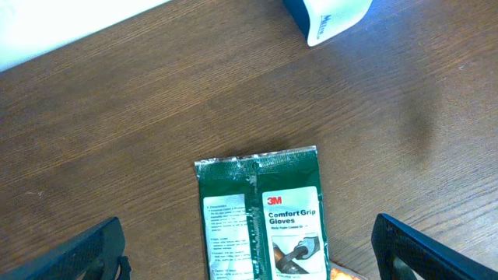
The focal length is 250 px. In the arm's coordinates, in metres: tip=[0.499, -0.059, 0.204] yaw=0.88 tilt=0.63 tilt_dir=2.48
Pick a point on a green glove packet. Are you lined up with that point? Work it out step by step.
Green glove packet: at (261, 213)
Where the gripper would land if lowered straight down: (251, 200)
Gap right in the picture: about 0.010 m
Gap up in the picture: about -0.014 m
Picture right, in the arm's axes = (cos(yaw), sin(yaw)) = (cos(0.88), sin(0.88)) = (0.637, 0.771)
Picture up, in the arm's axes = (-sin(yaw), cos(yaw)) = (-0.771, 0.637)
Move = gap right * picture right + gap up * picture up = 0.010 * (0.637, 0.771) + (-0.014) * (-0.771, 0.637) = (0.017, -0.001) m
New position = tip + move = (0.499, -0.059) + (0.017, -0.001) = (0.516, -0.060) m
Length of the move = sqrt(0.017^2 + (-0.001)^2) = 0.017 m
Lined up (within 0.02 m)? 0.017 < 0.02, so yes
